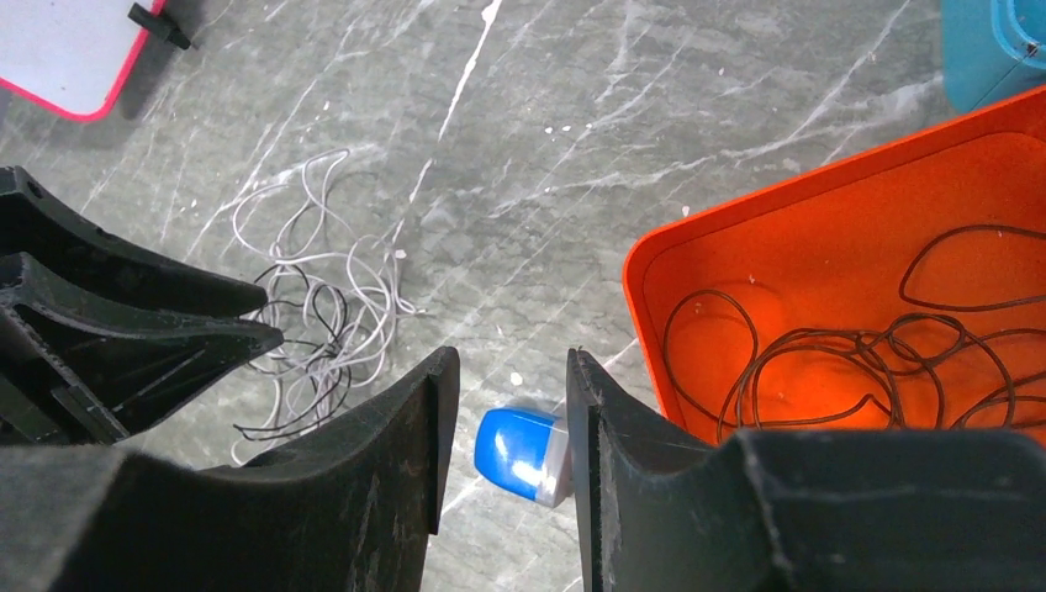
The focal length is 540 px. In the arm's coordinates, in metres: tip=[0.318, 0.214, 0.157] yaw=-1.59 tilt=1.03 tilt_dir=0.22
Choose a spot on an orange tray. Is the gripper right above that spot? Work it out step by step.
Orange tray: at (808, 247)
Going straight down, the gripper lands at: (625, 359)
Offset right in the image ≈ 0.090 m
Offset up in the image ≈ 0.053 m
Image right, in the arm's axes = (cos(yaw), sin(yaw)) = (cos(-1.59), sin(-1.59)) = (-0.019, -1.000)
Image up, in the arm's axes = (-sin(yaw), cos(yaw)) = (1.000, -0.019)
Move = offset right × image right + offset up × image up = 0.090 × (-0.019, -1.000) + 0.053 × (1.000, -0.019) = (0.051, -0.091) m
New position = tip + move = (0.318, 0.214) + (0.051, -0.091) = (0.369, 0.123) m
Distance to move = √(0.051² + (-0.091)²) = 0.104 m
Lined up (within 0.02 m)? 0.104 ≥ 0.02, so no
